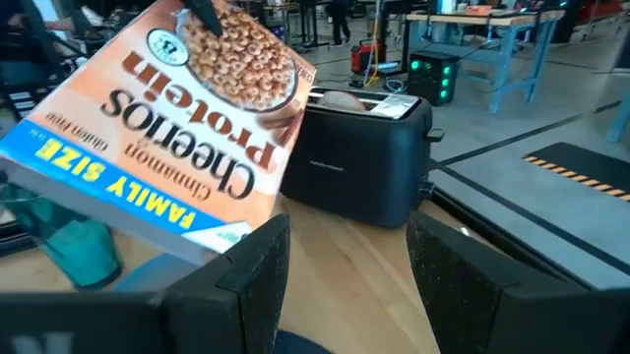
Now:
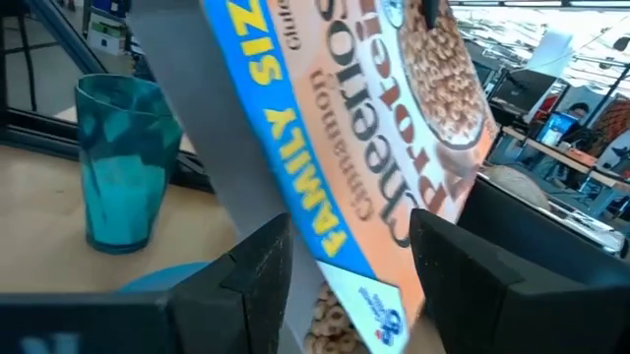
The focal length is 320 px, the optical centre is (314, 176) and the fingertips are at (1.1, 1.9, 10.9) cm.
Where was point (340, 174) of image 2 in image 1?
[177, 184]
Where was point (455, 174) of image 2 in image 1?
[281, 127]
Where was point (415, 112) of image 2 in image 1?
[228, 108]
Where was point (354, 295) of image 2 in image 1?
[214, 239]
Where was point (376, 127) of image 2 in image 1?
[194, 141]
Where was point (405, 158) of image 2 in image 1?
[228, 145]
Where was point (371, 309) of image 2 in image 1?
[228, 240]
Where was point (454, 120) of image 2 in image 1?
[267, 90]
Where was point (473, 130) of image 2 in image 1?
[288, 86]
